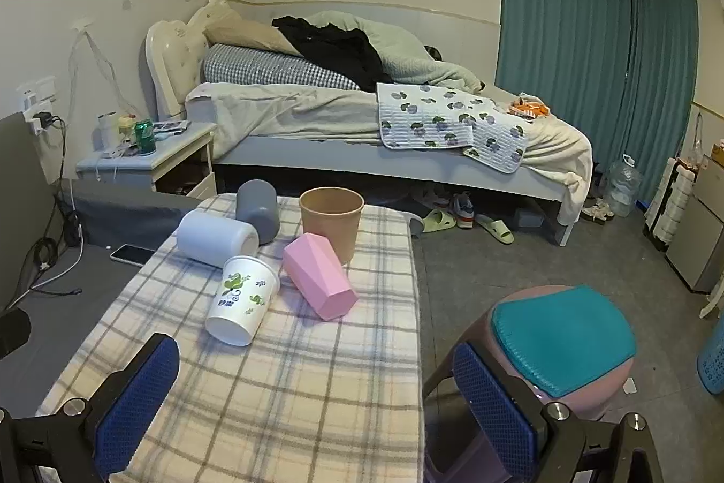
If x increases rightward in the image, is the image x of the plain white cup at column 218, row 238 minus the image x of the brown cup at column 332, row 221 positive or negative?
negative
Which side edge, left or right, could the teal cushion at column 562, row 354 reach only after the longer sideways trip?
left
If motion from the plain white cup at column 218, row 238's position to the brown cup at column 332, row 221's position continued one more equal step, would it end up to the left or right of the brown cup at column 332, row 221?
right
